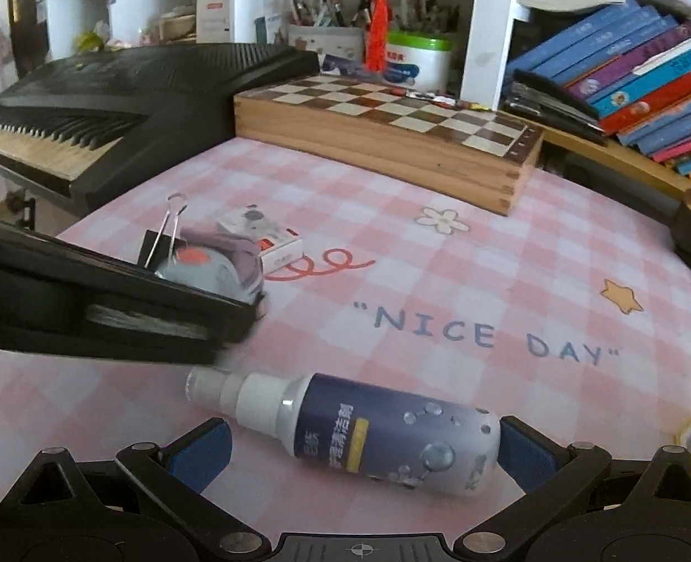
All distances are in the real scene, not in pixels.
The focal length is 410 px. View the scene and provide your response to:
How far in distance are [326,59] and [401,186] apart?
0.374 metres

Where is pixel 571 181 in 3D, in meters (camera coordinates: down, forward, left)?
(-0.121, 0.420, -0.258)

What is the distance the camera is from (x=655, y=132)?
14.72 inches

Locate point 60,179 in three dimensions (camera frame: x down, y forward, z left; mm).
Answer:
(-111, 343, 292)

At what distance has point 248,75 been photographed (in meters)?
0.438

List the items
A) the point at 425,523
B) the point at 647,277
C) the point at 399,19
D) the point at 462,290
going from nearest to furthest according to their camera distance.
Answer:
the point at 425,523 → the point at 462,290 → the point at 647,277 → the point at 399,19

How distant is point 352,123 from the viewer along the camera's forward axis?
0.339 m

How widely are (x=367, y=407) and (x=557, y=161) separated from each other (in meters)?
0.409

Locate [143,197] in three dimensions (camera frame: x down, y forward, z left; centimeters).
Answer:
(-7.3, 31.5, 17.0)

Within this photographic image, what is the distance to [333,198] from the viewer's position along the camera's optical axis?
31.5cm

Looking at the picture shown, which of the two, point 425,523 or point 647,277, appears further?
point 647,277

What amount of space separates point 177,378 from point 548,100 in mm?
463

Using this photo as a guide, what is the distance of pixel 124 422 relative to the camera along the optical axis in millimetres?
160

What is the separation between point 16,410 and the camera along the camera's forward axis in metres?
0.155

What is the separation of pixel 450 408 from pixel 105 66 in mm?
793

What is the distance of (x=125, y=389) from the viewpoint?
0.569ft

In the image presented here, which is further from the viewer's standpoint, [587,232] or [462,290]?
[587,232]

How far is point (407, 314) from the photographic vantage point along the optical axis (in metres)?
0.221

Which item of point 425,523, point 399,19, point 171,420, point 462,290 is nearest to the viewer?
point 425,523

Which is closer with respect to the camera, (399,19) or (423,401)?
(423,401)

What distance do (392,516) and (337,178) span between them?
0.883ft

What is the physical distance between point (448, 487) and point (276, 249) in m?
0.159

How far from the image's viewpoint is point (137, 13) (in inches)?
28.95
